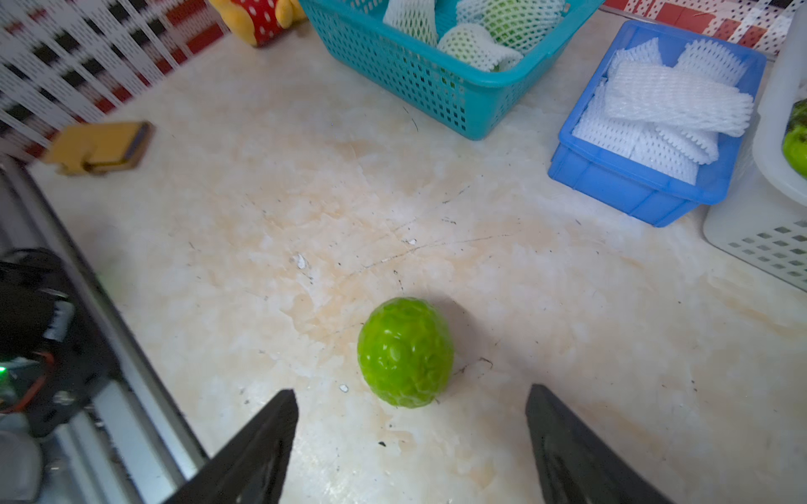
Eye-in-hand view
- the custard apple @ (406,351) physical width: 0.07 meters
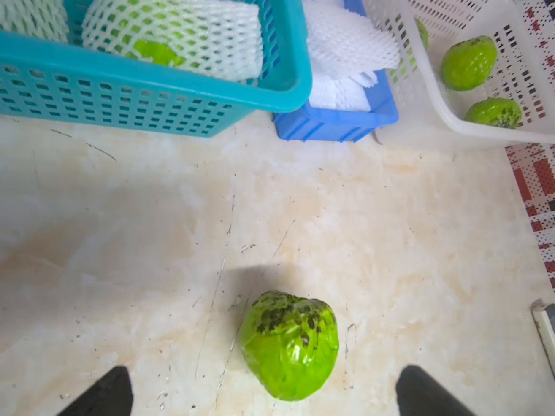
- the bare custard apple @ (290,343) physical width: 0.07 meters
